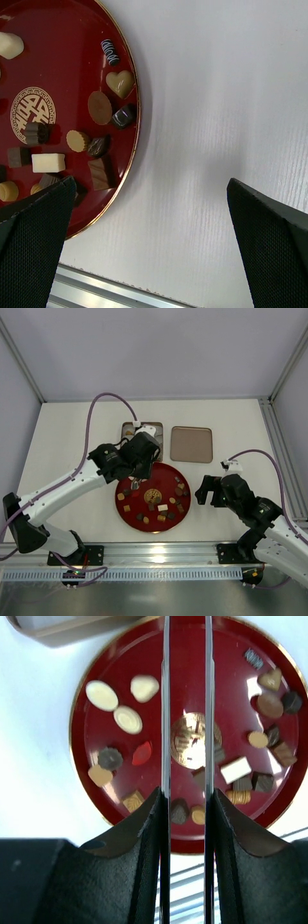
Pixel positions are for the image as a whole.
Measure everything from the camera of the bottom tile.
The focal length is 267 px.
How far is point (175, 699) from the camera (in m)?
0.334
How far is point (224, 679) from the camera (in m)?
0.333
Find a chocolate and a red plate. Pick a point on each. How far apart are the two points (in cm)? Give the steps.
Chocolate: at (102, 695), depth ≈ 31.0 cm
Red plate: at (226, 679), depth ≈ 33.4 cm
Offset in the image plane ≈ 15.1 cm
Depth offset = 33.4 - 31.0 = 2.4 cm
Straight-line distance = sqrt(offset in the image plane^2 + depth offset^2) = sqrt(15.1^2 + 2.4^2) = 15.3 cm
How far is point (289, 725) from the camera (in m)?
0.350
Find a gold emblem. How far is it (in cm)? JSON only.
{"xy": [188, 739], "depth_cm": 34.5}
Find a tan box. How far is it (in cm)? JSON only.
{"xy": [77, 629], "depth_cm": 29.0}
